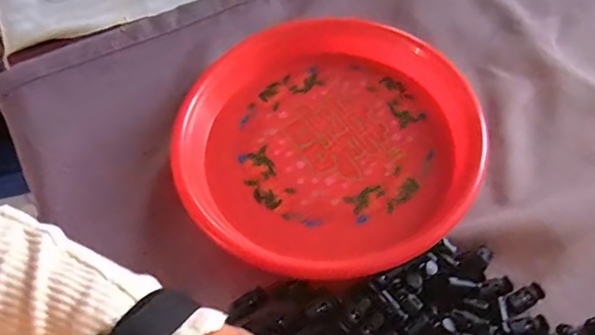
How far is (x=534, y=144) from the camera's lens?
0.415 m

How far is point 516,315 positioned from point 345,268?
0.125 metres

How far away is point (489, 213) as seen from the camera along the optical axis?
15.25 inches

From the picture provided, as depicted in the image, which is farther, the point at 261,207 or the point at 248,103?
the point at 248,103

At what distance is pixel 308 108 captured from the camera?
462 millimetres

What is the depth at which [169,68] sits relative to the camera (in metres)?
0.525

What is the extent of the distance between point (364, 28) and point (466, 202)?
0.192 metres

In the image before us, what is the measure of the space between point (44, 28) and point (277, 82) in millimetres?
269

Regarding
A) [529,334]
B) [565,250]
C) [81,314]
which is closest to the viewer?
[81,314]

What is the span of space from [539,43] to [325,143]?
0.772 feet

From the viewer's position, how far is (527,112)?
43.0 centimetres

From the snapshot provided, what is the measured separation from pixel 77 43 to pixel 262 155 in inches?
9.99

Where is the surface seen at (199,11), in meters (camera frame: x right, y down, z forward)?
(-0.106, -0.170, 0.552)

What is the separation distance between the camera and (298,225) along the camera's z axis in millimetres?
400

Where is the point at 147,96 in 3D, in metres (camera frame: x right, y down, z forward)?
(-0.150, -0.072, 0.510)

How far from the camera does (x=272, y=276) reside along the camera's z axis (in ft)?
1.219

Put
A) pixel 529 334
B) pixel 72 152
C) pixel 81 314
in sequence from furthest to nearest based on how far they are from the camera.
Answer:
pixel 72 152, pixel 529 334, pixel 81 314

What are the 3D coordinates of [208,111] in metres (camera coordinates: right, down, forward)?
(-0.081, -0.051, 0.458)

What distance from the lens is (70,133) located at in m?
0.498

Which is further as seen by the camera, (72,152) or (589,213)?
(72,152)

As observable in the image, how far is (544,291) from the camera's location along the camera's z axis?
353 mm

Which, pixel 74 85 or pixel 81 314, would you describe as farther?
pixel 74 85

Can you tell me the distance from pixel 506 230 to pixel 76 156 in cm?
39.3
